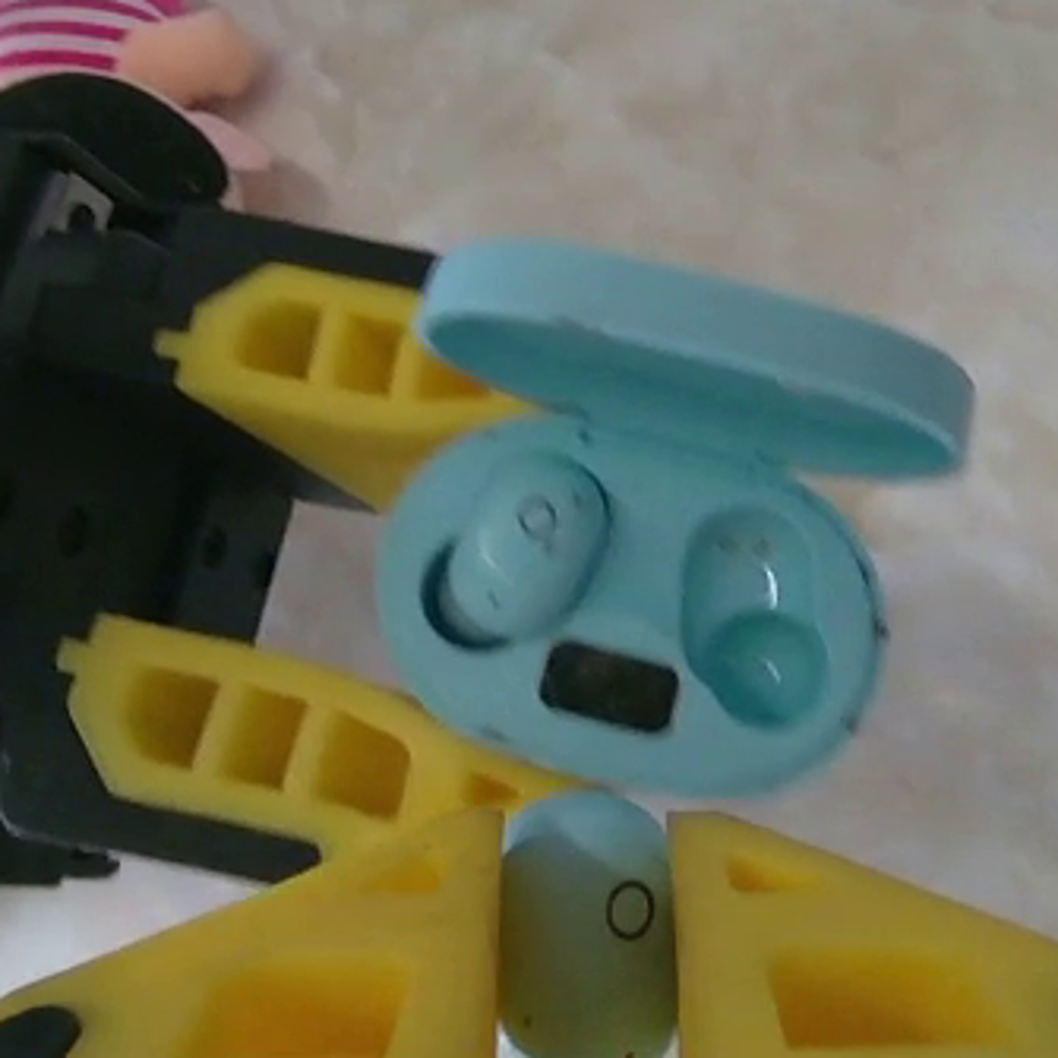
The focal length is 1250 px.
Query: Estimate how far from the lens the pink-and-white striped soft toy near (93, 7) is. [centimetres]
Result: 40.4 cm.
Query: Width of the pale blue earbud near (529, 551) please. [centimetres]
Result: 1.5 cm.
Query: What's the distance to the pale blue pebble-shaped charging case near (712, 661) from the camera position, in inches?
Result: 5.6 in.
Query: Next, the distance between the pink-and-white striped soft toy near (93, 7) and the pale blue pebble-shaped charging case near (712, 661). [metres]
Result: 0.353 m.
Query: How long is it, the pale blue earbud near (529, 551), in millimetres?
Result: 23 mm.
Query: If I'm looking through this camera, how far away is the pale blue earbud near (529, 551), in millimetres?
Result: 136 mm.
